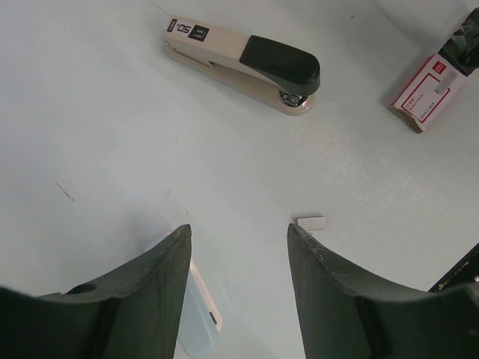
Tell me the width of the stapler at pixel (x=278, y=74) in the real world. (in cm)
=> 5.1 cm
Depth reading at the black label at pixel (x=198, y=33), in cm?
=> 26.9 cm
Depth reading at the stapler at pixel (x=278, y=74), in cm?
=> 24.2 cm
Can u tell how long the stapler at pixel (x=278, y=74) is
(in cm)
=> 15.4 cm
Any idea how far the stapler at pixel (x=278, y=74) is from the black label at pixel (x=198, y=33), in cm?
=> 9.0 cm
